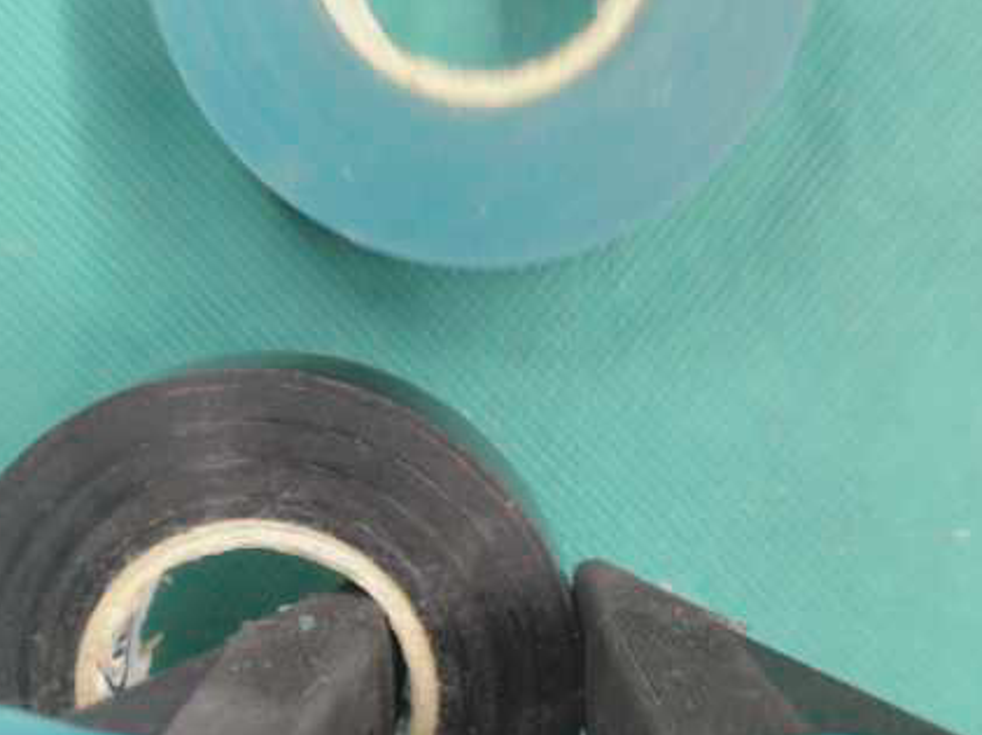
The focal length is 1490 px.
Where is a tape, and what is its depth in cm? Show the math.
Position in the image: (430, 159)
Edge pixels: (218, 131), (747, 131)
Apparent span = 747 - 218 = 529 px
Physical span ~ 5.7 cm
Distance = focal length * physical span / apparent span = 1490 * 5.7 / 529 = 16.1 cm
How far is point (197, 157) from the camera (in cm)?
17.8
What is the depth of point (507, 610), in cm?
15.2
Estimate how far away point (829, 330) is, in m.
0.182
